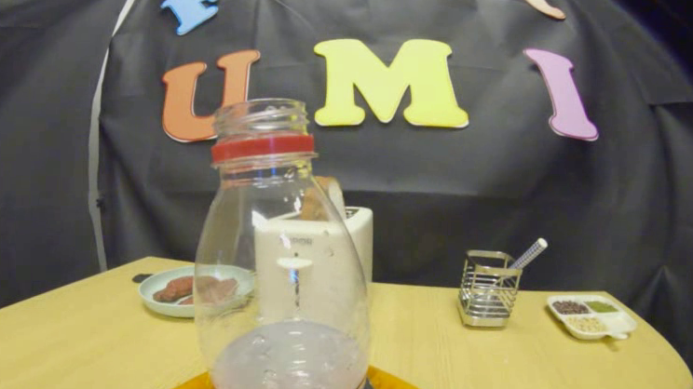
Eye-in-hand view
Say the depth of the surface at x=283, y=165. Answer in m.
around 0.095 m
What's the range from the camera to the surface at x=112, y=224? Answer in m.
around 0.809 m
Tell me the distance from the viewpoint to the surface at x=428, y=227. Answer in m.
around 0.617 m
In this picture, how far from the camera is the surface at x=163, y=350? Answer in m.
around 0.280 m
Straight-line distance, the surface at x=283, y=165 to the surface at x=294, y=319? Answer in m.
around 0.055 m
